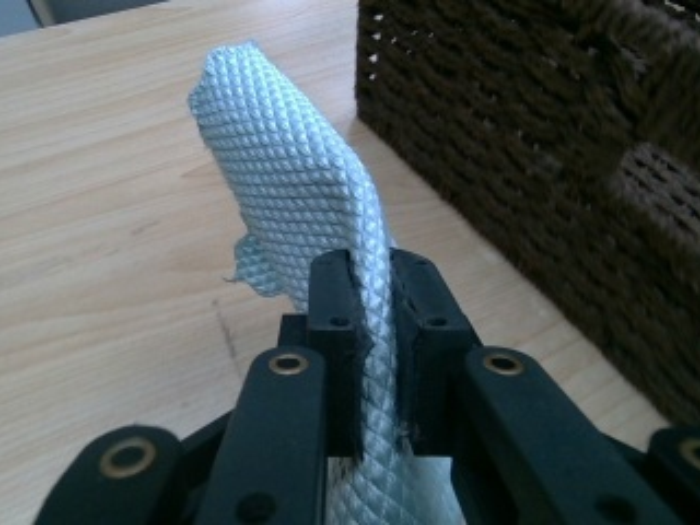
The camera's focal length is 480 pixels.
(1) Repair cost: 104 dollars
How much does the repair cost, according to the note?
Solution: The repair costs 104 dollars.
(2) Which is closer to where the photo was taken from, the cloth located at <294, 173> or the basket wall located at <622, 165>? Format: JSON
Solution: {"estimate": "cloth"}
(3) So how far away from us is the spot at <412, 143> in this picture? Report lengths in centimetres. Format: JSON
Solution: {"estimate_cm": 25.4}
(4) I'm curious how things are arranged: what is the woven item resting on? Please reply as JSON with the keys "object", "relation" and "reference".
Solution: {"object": "woven basket", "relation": "on", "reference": "wooden surface"}
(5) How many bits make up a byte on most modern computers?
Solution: Eight bits
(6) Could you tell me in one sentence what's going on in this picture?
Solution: A black gripper is pinching a pale blue textured cloth above a light wooden surface, with a dark brown woven basket nearby.
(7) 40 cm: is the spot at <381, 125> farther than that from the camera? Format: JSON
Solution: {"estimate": false}
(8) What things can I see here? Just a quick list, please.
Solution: Cloth, black gripper, woven basket, wooden surface
